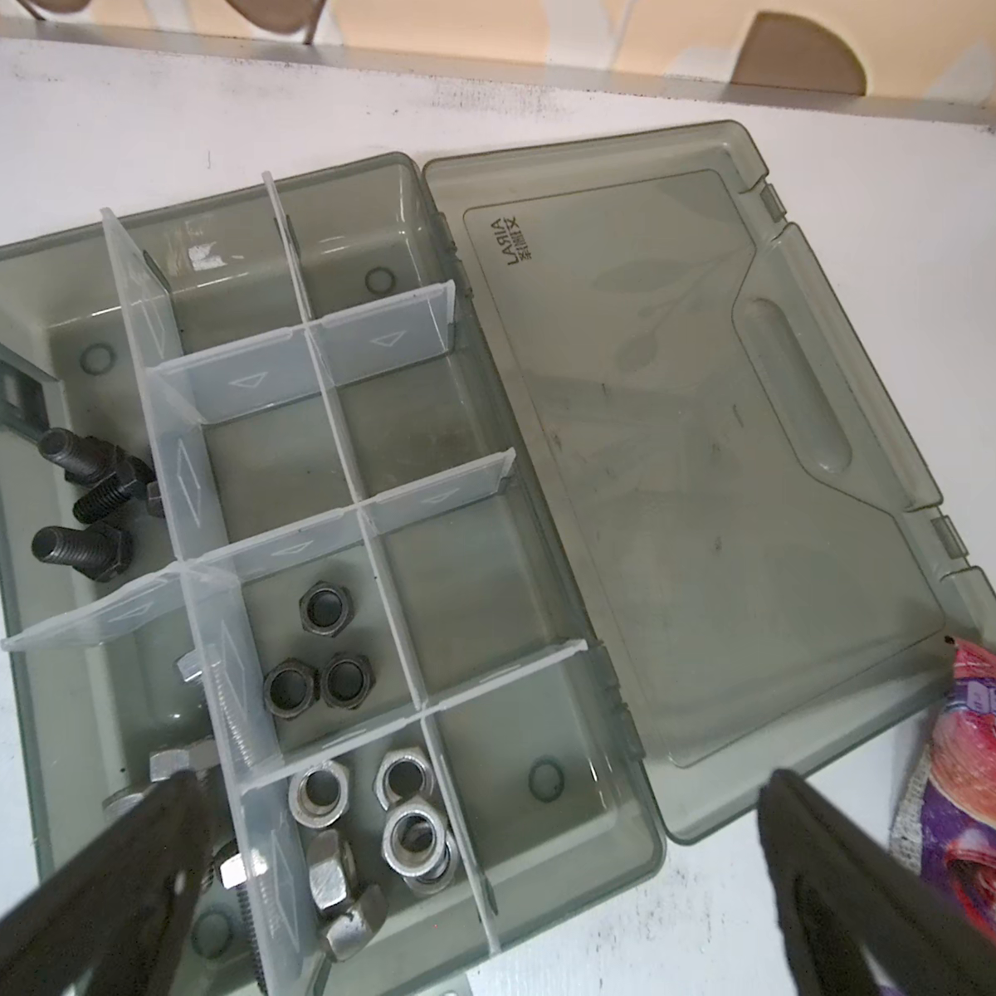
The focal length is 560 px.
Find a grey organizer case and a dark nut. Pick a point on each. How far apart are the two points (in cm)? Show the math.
Grey organizer case: at (501, 388), depth ≈ 23.7 cm
Dark nut: at (291, 679), depth ≈ 23.8 cm
Difference across the image ≈ 14.7 cm
Depth difference = 23.8 - 23.7 = 0.1 cm
Total distance = √(difference across the image² + depth difference²) = √(14.7² + 0.1²) = 14.7 cm
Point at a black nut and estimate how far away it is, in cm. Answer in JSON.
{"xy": [324, 603], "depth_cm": 24.8}
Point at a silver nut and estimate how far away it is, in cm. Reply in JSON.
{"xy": [352, 928], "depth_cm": 20.1}
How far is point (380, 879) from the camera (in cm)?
22.6
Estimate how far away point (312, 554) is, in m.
0.245
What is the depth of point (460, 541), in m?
0.261
